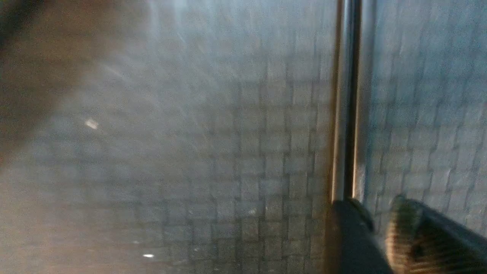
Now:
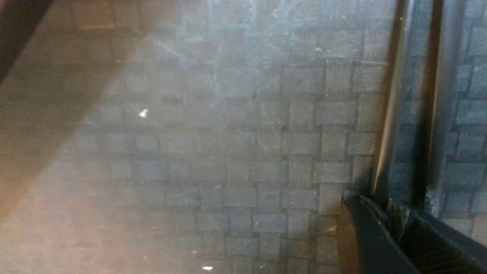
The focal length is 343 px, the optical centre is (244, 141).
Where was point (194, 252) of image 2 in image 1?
[135, 242]
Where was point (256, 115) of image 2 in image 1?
[188, 125]
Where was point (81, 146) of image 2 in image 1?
[32, 153]
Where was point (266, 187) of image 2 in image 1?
[197, 183]
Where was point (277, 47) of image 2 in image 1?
[204, 73]
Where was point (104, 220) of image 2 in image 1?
[52, 219]
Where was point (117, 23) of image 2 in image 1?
[71, 50]
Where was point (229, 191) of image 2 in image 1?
[167, 188]
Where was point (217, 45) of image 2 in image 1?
[156, 71]
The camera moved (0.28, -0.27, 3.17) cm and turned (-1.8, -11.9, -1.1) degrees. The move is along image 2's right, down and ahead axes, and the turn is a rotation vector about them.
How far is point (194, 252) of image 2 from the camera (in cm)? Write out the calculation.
Match in image 1: (135, 242)
Lens distortion: small
Corrected for the turn = (135, 242) rotated by (1.8, 11.9, 1.1) degrees = (208, 225)
Parallax in y = 225 - 252 = -27 px
Pixels from centre = 225 - 141 = 84 px
Depth = (focal length × move down - pixels from centre × move ahead) / parallax = (343 × (-0.27) - 84 × 3.17) / (-27) = (-92.61 - 266.28) / (-27) = -358.89 / (-27) = 13.3 cm
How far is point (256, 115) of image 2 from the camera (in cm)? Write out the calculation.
Match in image 1: (188, 125)
Lens distortion: small
Corrected for the turn = (188, 125) rotated by (1.8, 11.9, 1.1) degrees = (260, 114)
Parallax in x = 260 - 256 = 4 px, too small to triangulate
Depth ≈ 11.2 cm
